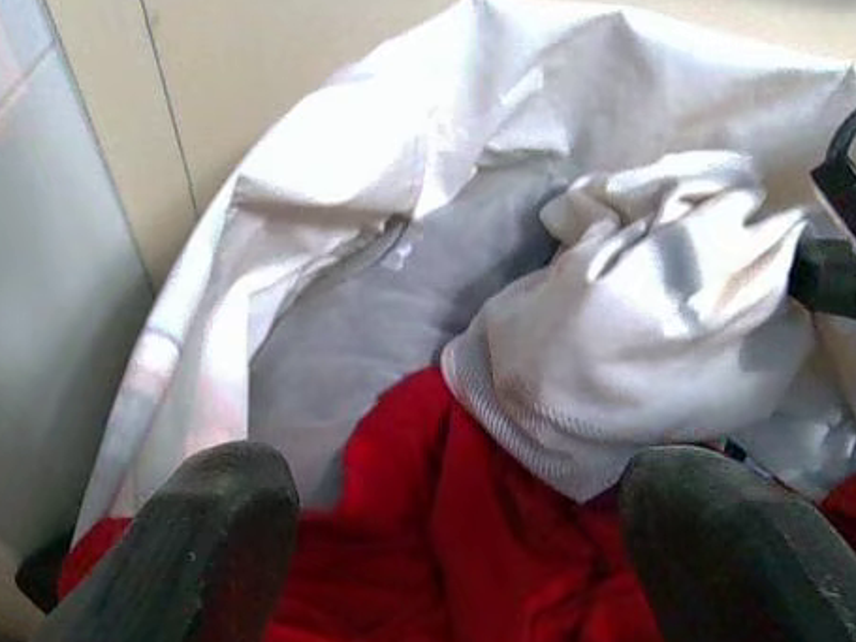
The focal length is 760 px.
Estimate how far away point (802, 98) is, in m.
0.323
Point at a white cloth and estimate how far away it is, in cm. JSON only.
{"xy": [659, 332], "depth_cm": 28.6}
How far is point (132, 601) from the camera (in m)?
0.063
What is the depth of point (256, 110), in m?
0.441
